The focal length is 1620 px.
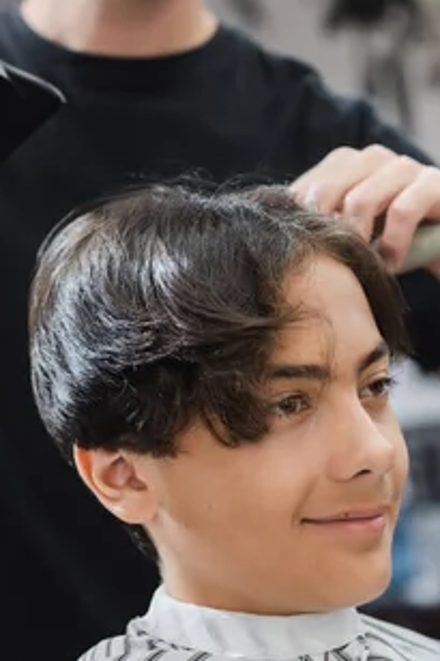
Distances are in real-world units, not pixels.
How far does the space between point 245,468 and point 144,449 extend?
0.08m

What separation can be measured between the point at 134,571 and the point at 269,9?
4984 millimetres

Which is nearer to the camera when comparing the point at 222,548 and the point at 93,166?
the point at 222,548

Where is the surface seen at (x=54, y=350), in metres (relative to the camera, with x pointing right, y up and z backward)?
(-0.13, -0.02, -1.23)

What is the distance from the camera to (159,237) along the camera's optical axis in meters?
1.22

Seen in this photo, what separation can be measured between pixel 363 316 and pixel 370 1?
4.76 meters

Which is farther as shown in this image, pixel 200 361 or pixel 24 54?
pixel 24 54

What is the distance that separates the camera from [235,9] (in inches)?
247

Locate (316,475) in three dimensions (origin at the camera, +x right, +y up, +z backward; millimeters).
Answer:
(67, -100, -1138)

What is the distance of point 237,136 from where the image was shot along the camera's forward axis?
1.55m

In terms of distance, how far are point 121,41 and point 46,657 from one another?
1.90 ft

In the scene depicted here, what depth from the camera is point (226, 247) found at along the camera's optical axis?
3.96 ft

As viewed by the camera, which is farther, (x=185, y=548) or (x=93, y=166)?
(x=93, y=166)

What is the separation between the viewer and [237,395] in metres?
1.15

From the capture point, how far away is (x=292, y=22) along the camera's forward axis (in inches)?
240

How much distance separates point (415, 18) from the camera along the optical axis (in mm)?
5676

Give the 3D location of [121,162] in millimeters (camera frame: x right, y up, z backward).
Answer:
(-93, 159, -1518)

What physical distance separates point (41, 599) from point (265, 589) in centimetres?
28

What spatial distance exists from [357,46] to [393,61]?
0.17 metres

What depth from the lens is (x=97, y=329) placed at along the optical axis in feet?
3.94

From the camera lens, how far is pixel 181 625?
1.22 metres
